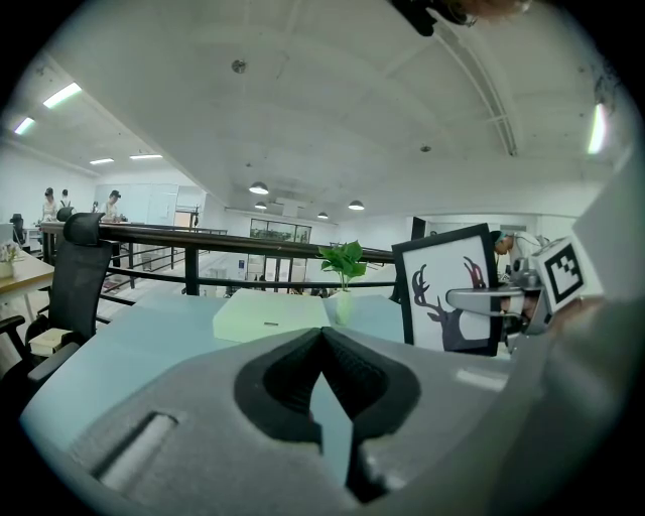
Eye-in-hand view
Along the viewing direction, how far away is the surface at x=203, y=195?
355.0 cm.

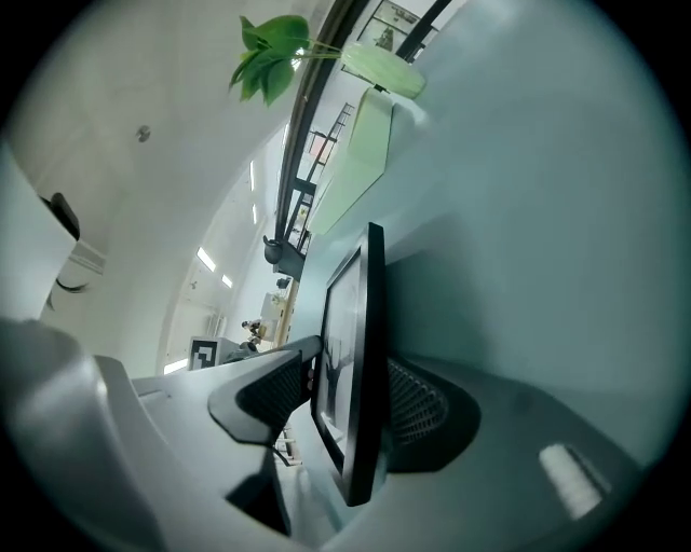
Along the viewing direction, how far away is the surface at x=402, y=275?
12.0 cm.

